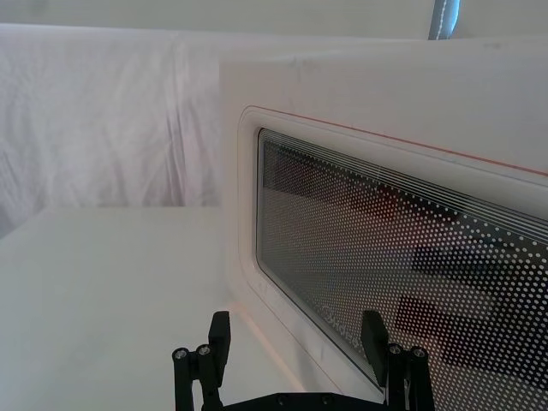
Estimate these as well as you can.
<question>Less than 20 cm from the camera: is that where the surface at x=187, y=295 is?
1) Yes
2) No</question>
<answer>2)</answer>
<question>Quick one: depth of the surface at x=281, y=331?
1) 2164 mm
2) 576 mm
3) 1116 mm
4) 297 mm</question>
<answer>4)</answer>
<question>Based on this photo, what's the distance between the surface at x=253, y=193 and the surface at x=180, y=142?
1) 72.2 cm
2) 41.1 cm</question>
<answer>2)</answer>
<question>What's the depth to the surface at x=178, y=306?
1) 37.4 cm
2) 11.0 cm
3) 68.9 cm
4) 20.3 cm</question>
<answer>1)</answer>
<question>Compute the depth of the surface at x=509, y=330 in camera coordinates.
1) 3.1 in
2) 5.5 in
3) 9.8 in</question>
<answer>2)</answer>
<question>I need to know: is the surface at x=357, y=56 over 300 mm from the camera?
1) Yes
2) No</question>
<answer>2)</answer>
